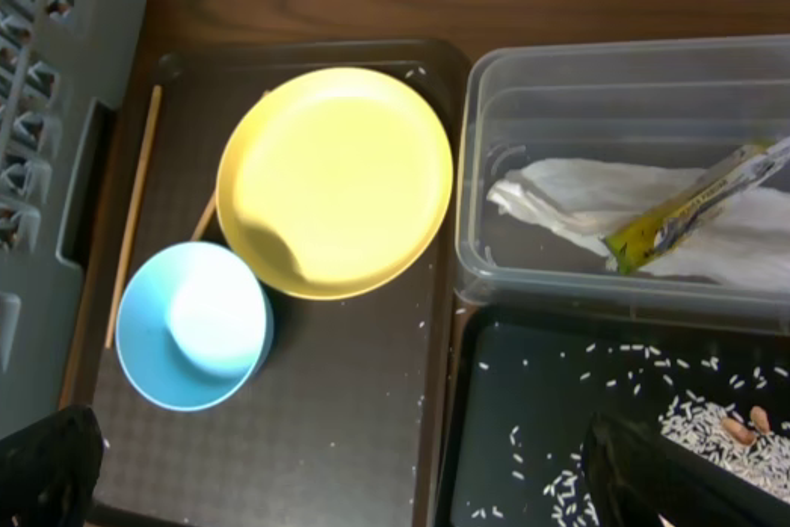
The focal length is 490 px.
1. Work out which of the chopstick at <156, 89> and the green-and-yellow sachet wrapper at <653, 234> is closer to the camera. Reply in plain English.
Out of the chopstick at <156, 89> and the green-and-yellow sachet wrapper at <653, 234>, closest to the camera is the green-and-yellow sachet wrapper.
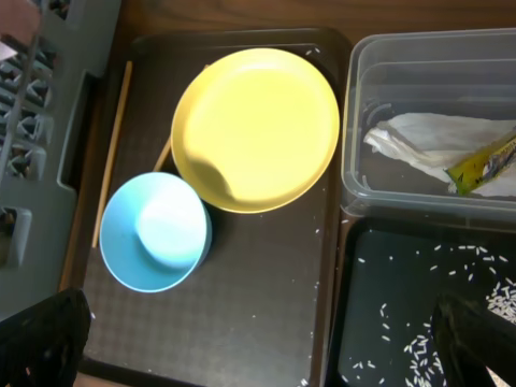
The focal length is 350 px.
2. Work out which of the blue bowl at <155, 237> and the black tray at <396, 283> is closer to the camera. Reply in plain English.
Out of the blue bowl at <155, 237> and the black tray at <396, 283>, closest to the camera is the black tray.
